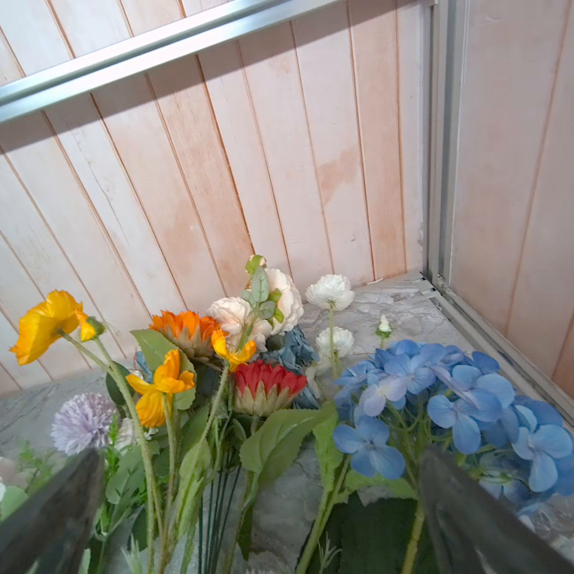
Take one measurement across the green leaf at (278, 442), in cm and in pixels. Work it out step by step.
True size ≈ 7.1 cm
Edges: (250, 471), (310, 410)
Size in the image = √((310 - 250)² + (471 - 410)²) = 86 px
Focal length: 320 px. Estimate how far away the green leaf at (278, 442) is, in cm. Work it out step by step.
Depth = focal length · true size / size in the image = 320 · 7.1 / 86 = 26.4 cm
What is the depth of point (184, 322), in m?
0.326
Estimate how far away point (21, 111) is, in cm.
36.3
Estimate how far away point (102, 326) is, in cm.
25.1
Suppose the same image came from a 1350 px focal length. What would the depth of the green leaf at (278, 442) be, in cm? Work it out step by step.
Depth = focal length · true size / size in the image = 1350 · 7.1 / 86 = 111.5 cm
